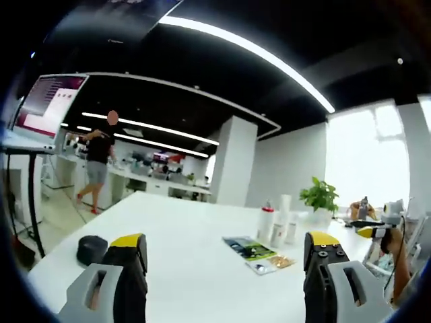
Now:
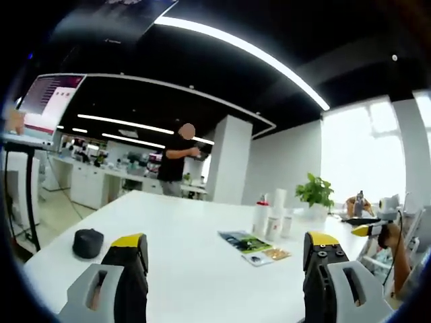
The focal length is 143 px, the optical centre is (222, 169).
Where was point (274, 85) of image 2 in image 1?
[278, 86]
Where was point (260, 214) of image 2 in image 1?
[265, 219]
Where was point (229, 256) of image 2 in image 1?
[233, 264]
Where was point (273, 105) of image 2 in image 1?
[278, 106]
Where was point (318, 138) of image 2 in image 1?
[323, 141]
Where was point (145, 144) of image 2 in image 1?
[150, 143]
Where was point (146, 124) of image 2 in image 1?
[151, 124]
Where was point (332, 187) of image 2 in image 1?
[336, 191]
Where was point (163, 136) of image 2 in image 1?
[168, 135]
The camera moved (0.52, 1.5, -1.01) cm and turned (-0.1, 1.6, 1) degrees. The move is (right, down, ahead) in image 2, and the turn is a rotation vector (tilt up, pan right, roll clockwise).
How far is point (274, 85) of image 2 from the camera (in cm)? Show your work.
In image 1: (278, 86)
Lens distortion: too large to triangulate
Depth ≈ 214.4 cm
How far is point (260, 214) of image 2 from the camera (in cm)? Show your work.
In image 1: (265, 219)
Lens distortion: small
Without the rotation = (265, 219) rotated by (0.1, -1.6, -1) degrees = (262, 218)
Disparity in y = 218 - 214 = 4 px, too small to triangulate
Depth ≈ 48.8 cm
